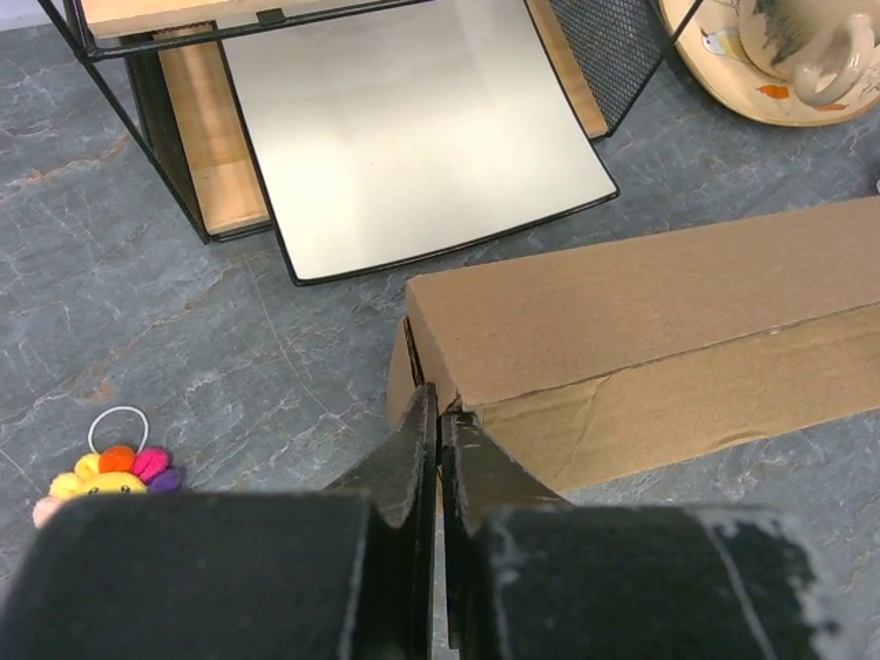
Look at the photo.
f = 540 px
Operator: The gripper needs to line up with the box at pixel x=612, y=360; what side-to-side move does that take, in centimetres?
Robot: 4 centimetres right
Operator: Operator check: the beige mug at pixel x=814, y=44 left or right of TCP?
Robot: Right
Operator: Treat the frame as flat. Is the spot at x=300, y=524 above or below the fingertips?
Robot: Below
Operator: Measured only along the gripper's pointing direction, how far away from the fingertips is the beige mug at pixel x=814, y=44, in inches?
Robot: 12 inches
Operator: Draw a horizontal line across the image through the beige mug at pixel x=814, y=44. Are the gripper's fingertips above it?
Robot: No
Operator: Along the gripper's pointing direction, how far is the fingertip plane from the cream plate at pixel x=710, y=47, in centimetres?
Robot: 37 centimetres
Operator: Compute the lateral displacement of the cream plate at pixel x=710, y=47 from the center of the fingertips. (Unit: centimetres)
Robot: 21 centimetres right
